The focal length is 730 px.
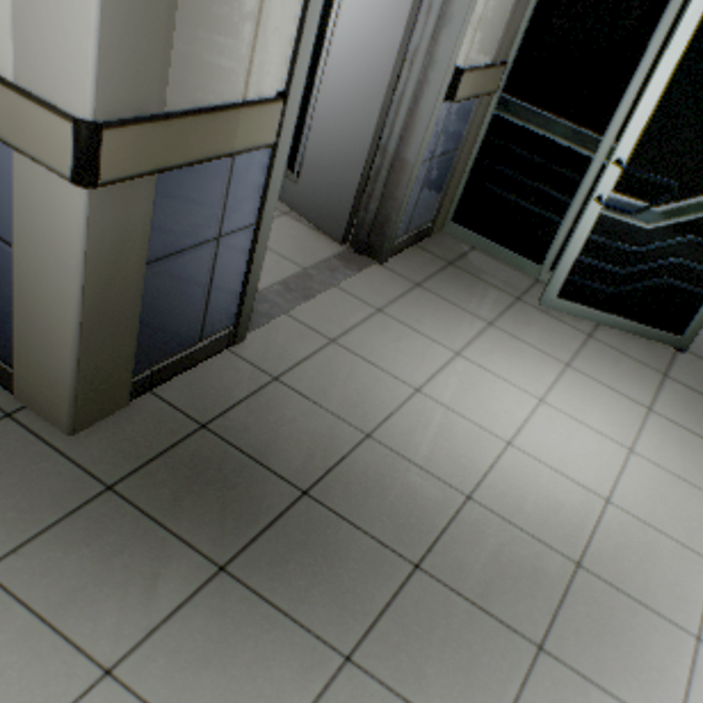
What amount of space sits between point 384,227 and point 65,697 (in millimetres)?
3228

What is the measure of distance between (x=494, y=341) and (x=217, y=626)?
2511mm

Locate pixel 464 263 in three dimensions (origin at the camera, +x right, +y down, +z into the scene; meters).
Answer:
(0.75, -0.56, 4.94)

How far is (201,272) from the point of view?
2.92 metres

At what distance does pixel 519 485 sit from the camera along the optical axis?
3140mm

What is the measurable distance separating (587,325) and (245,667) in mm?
3374

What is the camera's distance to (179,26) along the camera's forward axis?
7.22ft

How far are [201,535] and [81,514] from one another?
1.31ft

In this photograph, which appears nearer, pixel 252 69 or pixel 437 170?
pixel 252 69

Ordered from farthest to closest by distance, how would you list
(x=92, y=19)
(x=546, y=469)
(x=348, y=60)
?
1. (x=348, y=60)
2. (x=546, y=469)
3. (x=92, y=19)

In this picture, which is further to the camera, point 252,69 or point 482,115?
point 482,115

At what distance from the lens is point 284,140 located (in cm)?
291

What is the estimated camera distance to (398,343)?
3.84 meters

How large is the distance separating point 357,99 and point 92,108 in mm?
2456

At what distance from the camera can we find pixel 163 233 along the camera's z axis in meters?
2.59

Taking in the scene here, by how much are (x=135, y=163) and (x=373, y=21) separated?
231 centimetres

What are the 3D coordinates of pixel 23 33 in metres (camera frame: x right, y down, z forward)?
(-0.88, -0.84, 2.04)

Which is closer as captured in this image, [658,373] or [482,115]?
[658,373]

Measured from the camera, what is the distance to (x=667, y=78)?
397 centimetres

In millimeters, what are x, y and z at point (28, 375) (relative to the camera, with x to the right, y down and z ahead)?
(-1162, 96, 2617)

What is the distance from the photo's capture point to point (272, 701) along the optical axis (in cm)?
199

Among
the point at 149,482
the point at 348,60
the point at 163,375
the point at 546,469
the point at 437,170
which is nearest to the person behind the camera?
the point at 149,482

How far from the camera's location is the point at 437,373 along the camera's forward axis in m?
3.71
